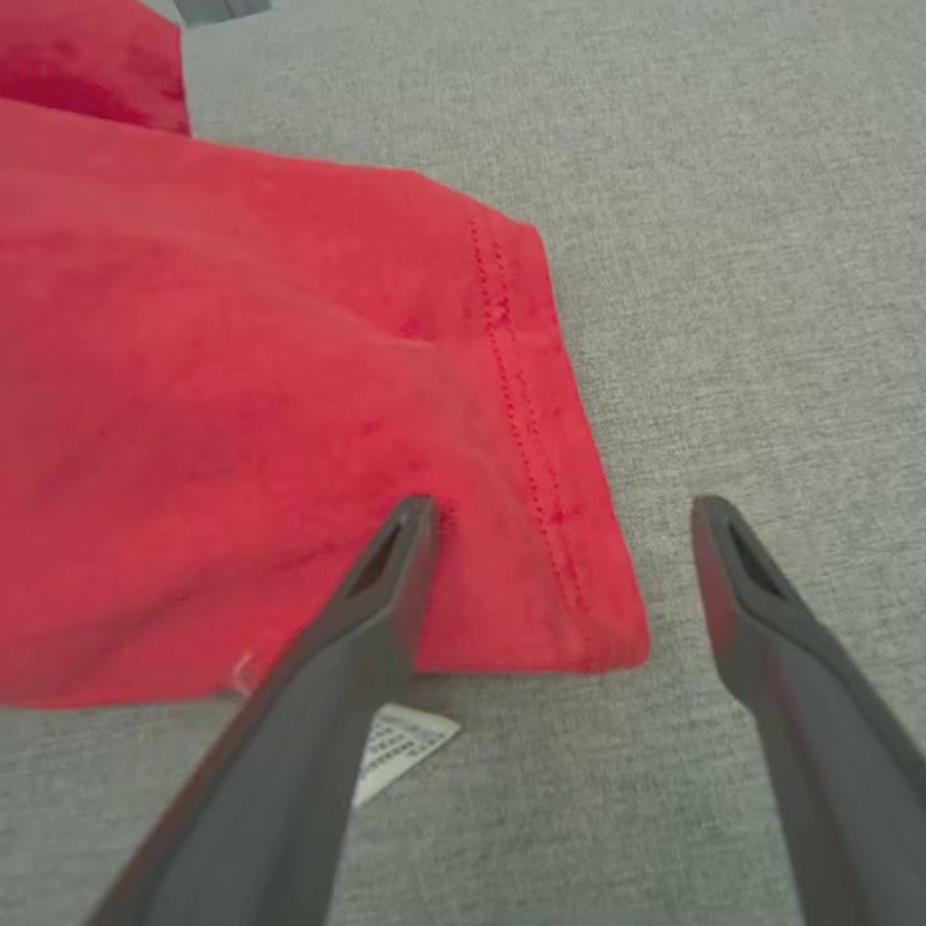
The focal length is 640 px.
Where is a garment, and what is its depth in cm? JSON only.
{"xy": [113, 349], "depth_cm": 11.0}
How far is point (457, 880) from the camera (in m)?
0.114
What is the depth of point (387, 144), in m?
0.202
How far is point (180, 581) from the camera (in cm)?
11.2
